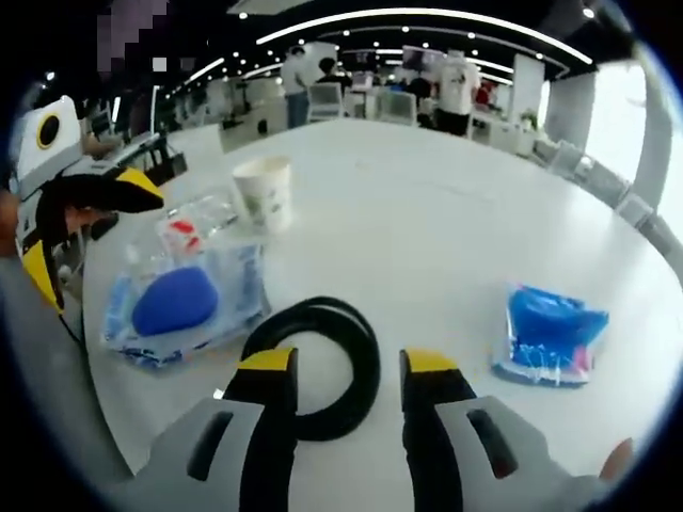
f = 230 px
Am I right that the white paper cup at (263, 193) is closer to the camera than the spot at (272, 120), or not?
Yep.
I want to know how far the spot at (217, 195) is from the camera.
Approximately 25.7 cm.
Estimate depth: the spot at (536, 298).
Approximately 13.5 cm.
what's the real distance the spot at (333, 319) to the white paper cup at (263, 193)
Approximately 15.4 cm.
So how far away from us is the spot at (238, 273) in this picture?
Approximately 18.7 cm.
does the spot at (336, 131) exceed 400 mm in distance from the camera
Yep.
